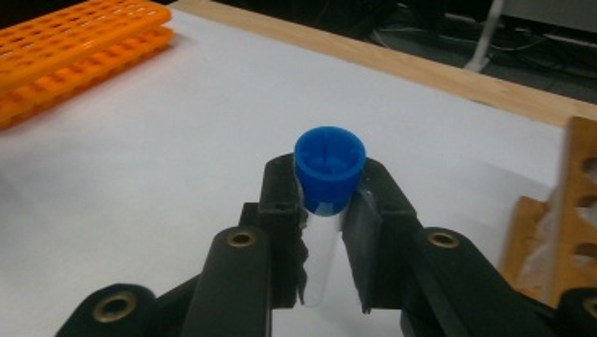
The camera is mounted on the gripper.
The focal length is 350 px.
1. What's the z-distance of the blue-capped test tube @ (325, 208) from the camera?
7.7 cm
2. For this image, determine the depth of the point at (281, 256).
7.1 cm
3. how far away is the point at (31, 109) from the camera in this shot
35.5 cm
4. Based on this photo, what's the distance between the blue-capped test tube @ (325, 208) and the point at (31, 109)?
40.4 cm
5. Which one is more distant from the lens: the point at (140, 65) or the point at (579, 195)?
The point at (140, 65)
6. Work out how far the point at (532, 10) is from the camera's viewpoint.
139.2 cm
